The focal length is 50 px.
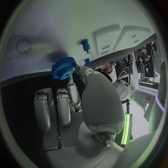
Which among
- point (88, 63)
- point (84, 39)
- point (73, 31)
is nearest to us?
point (73, 31)

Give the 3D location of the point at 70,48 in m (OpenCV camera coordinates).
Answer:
(-0.025, -0.059, 0.085)

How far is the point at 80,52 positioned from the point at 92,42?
1.59 inches

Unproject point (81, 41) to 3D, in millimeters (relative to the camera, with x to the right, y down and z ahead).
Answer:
(-2, -66, 77)

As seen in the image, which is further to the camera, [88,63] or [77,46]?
[88,63]

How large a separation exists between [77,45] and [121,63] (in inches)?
59.17

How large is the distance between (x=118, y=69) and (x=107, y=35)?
56.05 inches

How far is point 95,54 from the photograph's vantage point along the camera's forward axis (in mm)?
161

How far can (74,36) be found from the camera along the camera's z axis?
61mm

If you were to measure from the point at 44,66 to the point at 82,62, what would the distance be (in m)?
0.148

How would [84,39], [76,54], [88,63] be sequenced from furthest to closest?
[88,63], [76,54], [84,39]

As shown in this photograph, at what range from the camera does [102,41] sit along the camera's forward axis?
7.8 centimetres

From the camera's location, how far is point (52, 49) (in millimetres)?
63

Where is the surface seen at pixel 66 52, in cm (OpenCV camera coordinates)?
(-3.6, -5.6, 9.2)

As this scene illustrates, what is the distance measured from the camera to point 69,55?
112 mm

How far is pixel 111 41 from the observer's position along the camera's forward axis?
0.083m

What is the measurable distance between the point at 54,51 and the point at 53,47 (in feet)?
0.035

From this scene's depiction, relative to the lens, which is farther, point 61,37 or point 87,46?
point 87,46

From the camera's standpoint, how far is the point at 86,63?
0.601 feet

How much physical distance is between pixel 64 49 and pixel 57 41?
26 mm

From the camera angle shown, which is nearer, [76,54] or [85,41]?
[85,41]

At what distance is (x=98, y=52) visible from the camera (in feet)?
0.438

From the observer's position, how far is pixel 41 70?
0.107m
